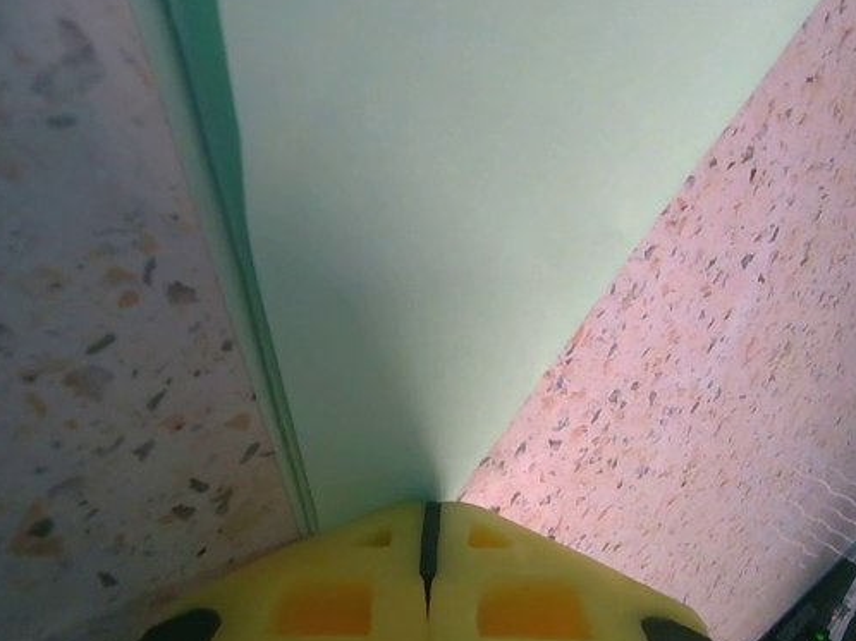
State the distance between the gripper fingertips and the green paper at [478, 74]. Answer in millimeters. 62 millimeters
